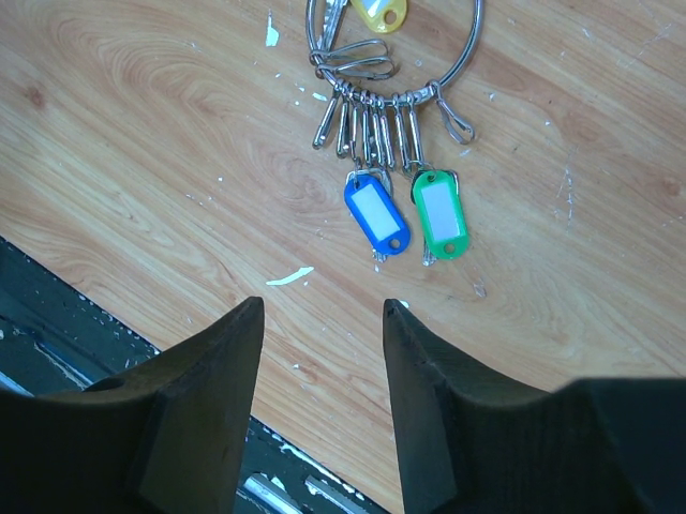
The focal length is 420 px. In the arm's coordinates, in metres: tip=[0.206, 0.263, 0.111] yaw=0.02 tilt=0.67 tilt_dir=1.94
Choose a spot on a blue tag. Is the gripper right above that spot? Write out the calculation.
Blue tag: at (368, 200)
Spot straight below the gripper: (372, 248)
Gap right in the picture ≈ -0.001 m
Gap up in the picture ≈ 0.028 m
Picture right, in the arm's axes = (cos(yaw), sin(yaw)) = (cos(0.02), sin(0.02)) = (1.000, 0.020)
Picture up, in the arm's axes = (-sin(yaw), cos(yaw)) = (-0.020, 1.000)
Move = gap right · picture right + gap up · picture up = -0.001 · (1.000, 0.020) + 0.028 · (-0.020, 1.000) = (-0.002, 0.028) m
Target = tip + move = (0.206, 0.263) + (-0.002, 0.028) = (0.204, 0.291) m
Length of the move = √((-0.002)² + 0.028²) = 0.028 m
Lined up (within 0.02 m)? 0.028 ≥ 0.02, so no
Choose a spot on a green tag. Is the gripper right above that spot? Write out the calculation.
Green tag: at (434, 187)
Spot straight below the gripper: (372, 248)
Gap right in the picture ≈ 0.034 m
Gap up in the picture ≈ 0.035 m
Picture right, in the arm's axes = (cos(yaw), sin(yaw)) = (cos(0.02), sin(0.02)) = (1.000, 0.020)
Picture up, in the arm's axes = (-sin(yaw), cos(yaw)) = (-0.020, 1.000)
Move = gap right · picture right + gap up · picture up = 0.034 · (1.000, 0.020) + 0.035 · (-0.020, 1.000) = (0.033, 0.036) m
Target = tip + move = (0.206, 0.263) + (0.033, 0.036) = (0.239, 0.299) m
Length of the move = √(0.033² + 0.036²) = 0.049 m
Lined up (within 0.02 m)? 0.049 ≥ 0.02, so no
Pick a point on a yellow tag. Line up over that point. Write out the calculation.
Yellow tag: at (382, 15)
Spot straight below the gripper: (372, 248)
Gap right in the picture ≈ 0.003 m
Gap up in the picture ≈ 0.120 m
Picture right, in the arm's axes = (cos(yaw), sin(yaw)) = (cos(0.02), sin(0.02)) = (1.000, 0.020)
Picture up, in the arm's axes = (-sin(yaw), cos(yaw)) = (-0.020, 1.000)
Move = gap right · picture right + gap up · picture up = 0.003 · (1.000, 0.020) + 0.120 · (-0.020, 1.000) = (0.001, 0.120) m
Target = tip + move = (0.206, 0.263) + (0.001, 0.120) = (0.207, 0.383) m
Length of the move = √(0.001² + 0.120²) = 0.120 m
Lined up already (within 0.02 m)? 0.120 ≥ 0.02, so no
